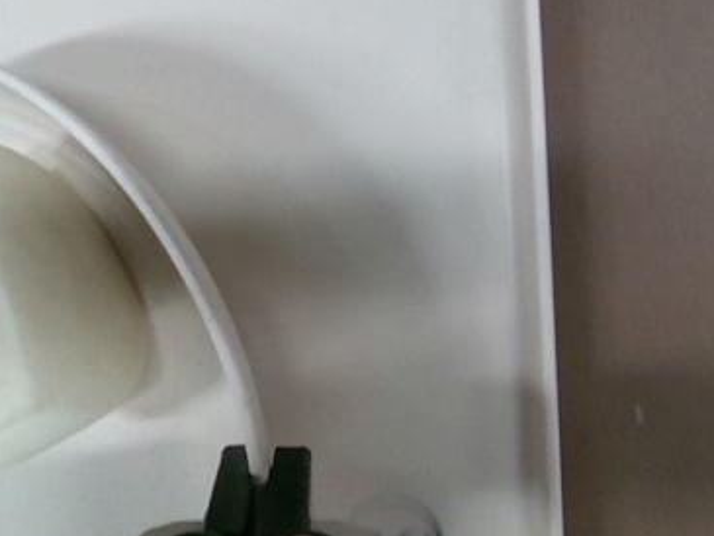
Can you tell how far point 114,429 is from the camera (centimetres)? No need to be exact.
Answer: 21
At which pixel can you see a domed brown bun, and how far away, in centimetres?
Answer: No domed brown bun in this image.
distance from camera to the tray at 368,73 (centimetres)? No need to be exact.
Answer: 18
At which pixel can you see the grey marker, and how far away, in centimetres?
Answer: No grey marker visible.
